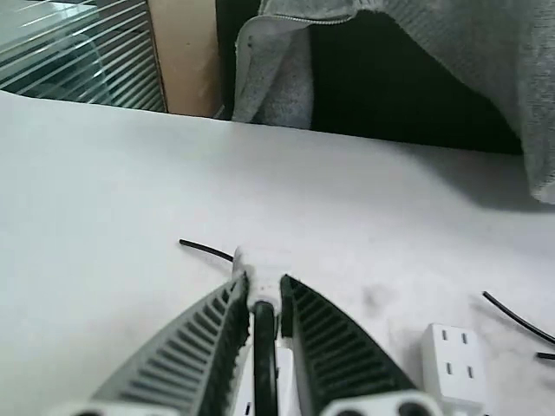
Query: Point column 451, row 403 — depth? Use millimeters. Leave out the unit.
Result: 197
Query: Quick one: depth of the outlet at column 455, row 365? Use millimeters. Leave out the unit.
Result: 209
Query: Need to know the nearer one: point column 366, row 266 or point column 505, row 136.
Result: point column 366, row 266
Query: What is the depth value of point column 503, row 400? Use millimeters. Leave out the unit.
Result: 215
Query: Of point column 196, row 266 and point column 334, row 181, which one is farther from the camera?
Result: point column 334, row 181
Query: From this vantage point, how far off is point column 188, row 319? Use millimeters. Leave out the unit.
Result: 103
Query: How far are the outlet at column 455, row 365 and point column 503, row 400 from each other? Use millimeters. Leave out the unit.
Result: 38
